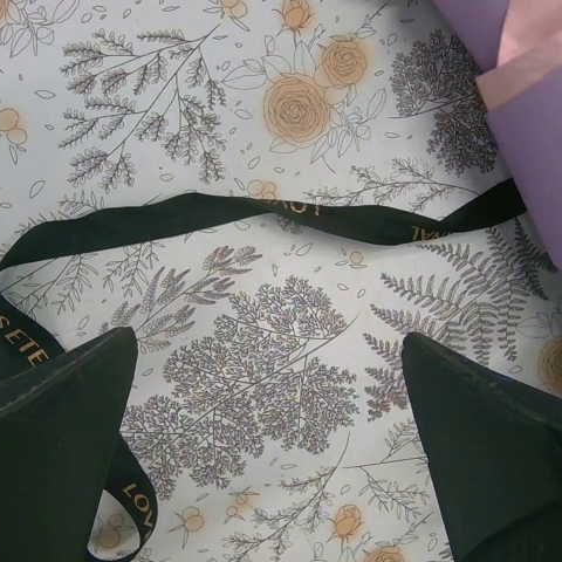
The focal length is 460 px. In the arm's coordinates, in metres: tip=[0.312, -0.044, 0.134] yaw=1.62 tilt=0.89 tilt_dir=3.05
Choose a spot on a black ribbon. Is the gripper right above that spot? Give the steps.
Black ribbon: pixel (4, 344)
Where the gripper would land: (236, 316)
Gap right in the image ≈ -0.124 m
Gap up in the image ≈ -0.014 m
Image right, in the arm's axes = (cos(yaw), sin(yaw)) = (cos(1.62), sin(1.62)) = (-0.049, 0.999)
Image up, in the arm's axes = (-sin(yaw), cos(yaw)) = (-0.999, -0.049)
Move = gap right × image right + gap up × image up = -0.124 × (-0.049, 0.999) + (-0.014) × (-0.999, -0.049) = (0.020, -0.123) m
Target = tip + move = (0.312, -0.044) + (0.020, -0.123) = (0.332, -0.167) m
Length of the move = √(0.020² + (-0.123)²) = 0.125 m
Lined up (within 0.02 m)? 0.125 ≥ 0.02, so no
